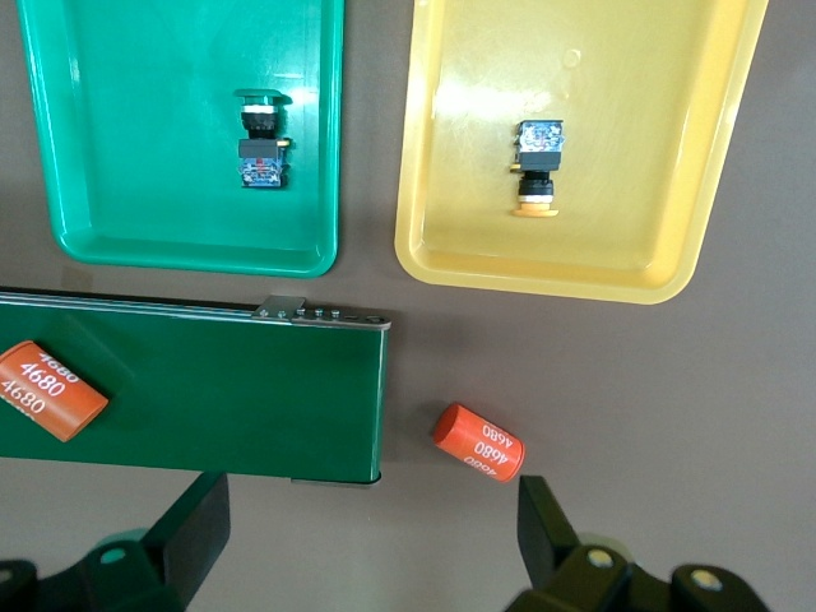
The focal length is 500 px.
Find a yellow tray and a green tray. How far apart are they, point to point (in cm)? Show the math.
Yellow tray: at (641, 77), depth: about 40.9 cm
Green tray: at (137, 77), depth: about 41.7 cm
Gap across the image: about 42.7 cm
Depth gap = 41.7 - 40.9 = 0.8 cm
Total distance = sqrt(gap across the image^2 + depth gap^2) = sqrt(42.7^2 + 0.8^2) = 42.7 cm
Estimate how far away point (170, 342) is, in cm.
41.6
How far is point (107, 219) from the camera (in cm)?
45.2
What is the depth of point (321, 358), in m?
0.42
